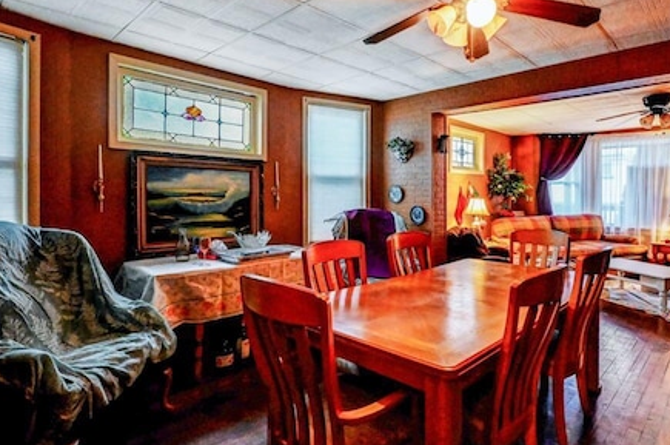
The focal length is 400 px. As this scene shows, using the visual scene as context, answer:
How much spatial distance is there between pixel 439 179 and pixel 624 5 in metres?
2.40

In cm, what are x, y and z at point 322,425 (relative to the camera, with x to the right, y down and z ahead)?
(-3, 63, 132)

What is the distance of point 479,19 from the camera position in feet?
5.54

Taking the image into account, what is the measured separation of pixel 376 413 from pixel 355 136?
377 cm

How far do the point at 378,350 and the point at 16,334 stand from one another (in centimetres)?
177

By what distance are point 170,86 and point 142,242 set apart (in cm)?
132

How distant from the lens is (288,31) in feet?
9.03

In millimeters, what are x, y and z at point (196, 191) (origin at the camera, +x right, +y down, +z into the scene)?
(-1177, -286, 3558)

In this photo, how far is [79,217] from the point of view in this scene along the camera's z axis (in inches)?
122

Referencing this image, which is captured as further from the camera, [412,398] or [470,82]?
[470,82]

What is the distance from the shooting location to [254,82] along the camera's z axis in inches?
154

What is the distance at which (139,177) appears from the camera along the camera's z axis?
10.7 feet

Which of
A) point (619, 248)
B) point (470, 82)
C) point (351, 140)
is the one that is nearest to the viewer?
point (470, 82)

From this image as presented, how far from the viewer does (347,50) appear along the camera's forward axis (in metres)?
3.06

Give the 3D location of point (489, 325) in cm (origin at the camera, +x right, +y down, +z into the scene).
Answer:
(63, 41, 160)

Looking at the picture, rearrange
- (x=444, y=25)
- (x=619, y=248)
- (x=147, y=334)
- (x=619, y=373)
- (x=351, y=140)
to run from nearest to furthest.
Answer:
(x=444, y=25) → (x=147, y=334) → (x=619, y=373) → (x=351, y=140) → (x=619, y=248)

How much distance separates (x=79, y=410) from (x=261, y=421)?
954 mm

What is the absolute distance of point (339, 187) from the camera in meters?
4.60

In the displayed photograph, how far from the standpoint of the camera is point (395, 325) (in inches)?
64.0

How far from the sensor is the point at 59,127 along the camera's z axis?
2929 mm

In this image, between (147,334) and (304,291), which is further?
(147,334)

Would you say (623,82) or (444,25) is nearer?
(444,25)

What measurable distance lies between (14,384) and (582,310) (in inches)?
95.2
